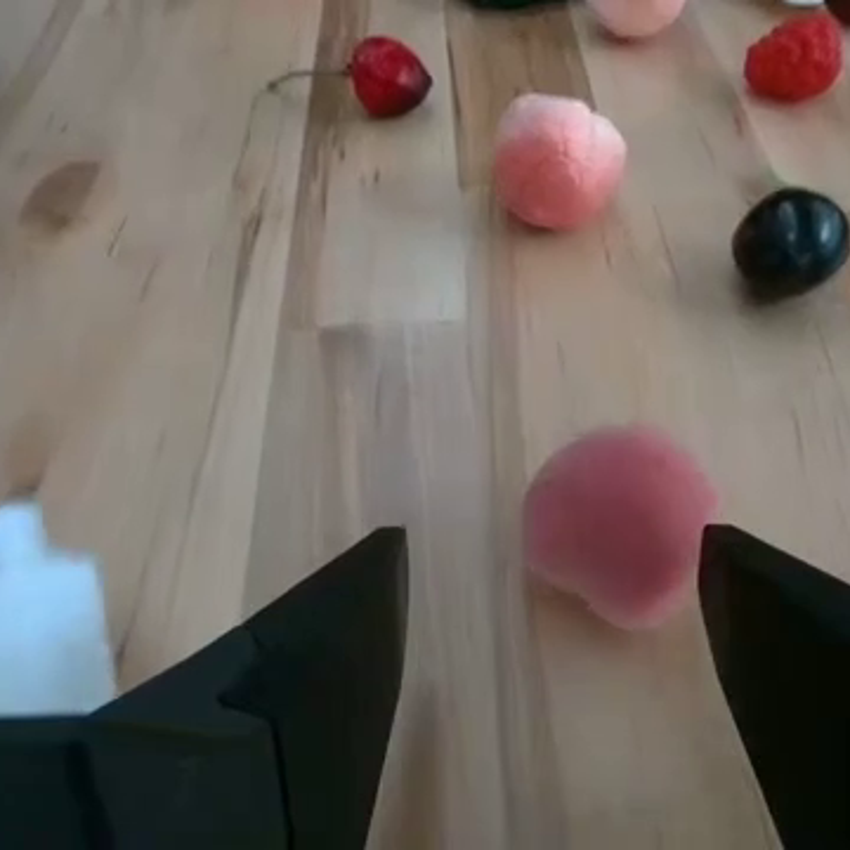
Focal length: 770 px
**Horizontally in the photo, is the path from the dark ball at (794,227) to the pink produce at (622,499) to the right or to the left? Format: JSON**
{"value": "left"}

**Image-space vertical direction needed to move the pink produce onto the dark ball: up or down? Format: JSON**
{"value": "up"}

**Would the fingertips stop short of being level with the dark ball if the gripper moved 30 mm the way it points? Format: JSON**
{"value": true}

